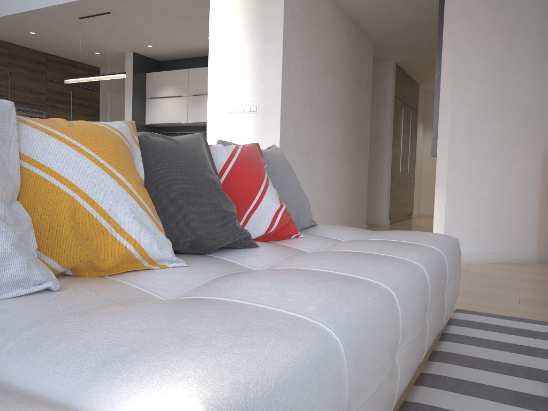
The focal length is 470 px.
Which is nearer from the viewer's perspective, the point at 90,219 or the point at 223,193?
the point at 90,219

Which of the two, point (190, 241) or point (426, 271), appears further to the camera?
point (426, 271)

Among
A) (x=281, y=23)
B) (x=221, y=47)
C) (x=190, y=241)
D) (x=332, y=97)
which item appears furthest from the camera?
(x=332, y=97)

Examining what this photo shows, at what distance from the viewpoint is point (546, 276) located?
11.7 ft

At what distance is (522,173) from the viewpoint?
164 inches

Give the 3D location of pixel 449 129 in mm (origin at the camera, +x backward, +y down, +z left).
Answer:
(-3917, -629, -1447)

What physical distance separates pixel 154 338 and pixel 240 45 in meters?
3.79

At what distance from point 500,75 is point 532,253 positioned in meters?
1.60

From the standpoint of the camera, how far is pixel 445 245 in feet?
6.86

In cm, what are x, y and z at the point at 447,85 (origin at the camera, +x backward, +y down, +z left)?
(-395, -100, -144)

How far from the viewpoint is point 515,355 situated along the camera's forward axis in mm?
1856

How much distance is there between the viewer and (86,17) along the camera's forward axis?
219 inches

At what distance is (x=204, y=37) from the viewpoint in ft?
20.4

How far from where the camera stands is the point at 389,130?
7131 mm

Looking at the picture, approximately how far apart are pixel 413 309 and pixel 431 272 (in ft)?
1.14

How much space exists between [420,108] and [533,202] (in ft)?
16.9

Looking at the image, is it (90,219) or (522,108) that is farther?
(522,108)

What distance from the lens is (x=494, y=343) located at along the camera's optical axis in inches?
78.5

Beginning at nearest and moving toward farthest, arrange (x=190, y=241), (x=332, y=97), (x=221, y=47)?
1. (x=190, y=241)
2. (x=221, y=47)
3. (x=332, y=97)

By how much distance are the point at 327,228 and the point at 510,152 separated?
102 inches

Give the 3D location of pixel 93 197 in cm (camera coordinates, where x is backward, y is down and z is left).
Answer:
(-111, -2, 42)

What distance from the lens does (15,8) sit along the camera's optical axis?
218 inches

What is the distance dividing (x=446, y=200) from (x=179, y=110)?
4438 mm
